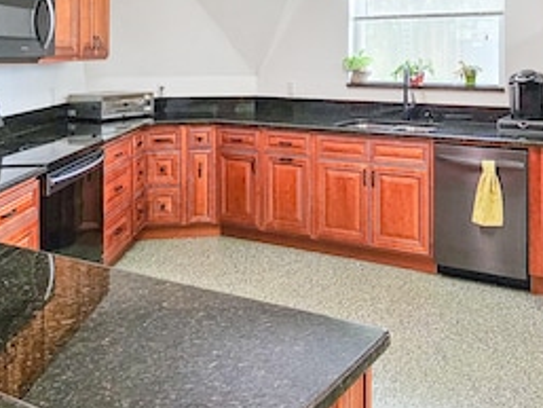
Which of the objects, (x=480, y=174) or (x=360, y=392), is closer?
(x=360, y=392)

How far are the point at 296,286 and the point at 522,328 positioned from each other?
140 centimetres

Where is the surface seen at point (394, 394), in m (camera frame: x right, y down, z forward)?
(0.52, 0.78, 2.73)

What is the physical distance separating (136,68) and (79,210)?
2.01 meters

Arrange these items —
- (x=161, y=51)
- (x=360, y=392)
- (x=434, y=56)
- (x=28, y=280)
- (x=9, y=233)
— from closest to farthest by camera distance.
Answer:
(x=360, y=392)
(x=28, y=280)
(x=9, y=233)
(x=434, y=56)
(x=161, y=51)

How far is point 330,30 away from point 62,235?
2.55m

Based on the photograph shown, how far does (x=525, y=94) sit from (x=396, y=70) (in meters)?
1.17

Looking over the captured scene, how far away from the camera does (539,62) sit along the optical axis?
4.02 meters

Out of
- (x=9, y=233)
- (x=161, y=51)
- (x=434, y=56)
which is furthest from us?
(x=161, y=51)

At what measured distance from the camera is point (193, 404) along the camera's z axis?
102cm

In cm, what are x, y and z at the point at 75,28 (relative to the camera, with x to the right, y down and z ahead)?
(-125, -118, 458)

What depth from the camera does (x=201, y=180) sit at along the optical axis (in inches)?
202

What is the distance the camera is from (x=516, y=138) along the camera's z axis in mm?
3628

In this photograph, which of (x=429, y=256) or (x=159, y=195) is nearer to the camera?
(x=429, y=256)

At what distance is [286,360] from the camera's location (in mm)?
1140

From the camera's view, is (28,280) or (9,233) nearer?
(28,280)

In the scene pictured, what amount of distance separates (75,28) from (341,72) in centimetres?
187

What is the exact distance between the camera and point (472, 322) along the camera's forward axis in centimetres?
335

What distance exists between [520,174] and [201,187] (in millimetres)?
2480

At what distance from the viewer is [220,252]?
4.83 m

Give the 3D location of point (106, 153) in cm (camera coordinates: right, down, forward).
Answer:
(-96, -33, 431)

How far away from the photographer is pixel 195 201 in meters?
5.14

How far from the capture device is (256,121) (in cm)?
501
